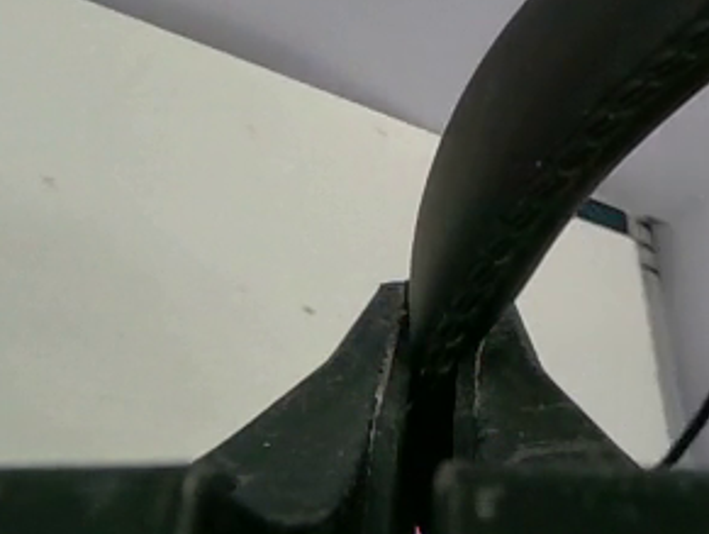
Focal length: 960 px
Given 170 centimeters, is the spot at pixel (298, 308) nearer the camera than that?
Yes.
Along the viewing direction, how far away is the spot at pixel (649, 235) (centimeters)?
105 centimeters.
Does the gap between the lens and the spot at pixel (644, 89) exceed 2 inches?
Yes.
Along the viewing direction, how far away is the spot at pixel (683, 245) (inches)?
41 inches.
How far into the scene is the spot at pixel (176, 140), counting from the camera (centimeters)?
76 centimeters.
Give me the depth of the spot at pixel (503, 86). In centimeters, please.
10 centimeters.
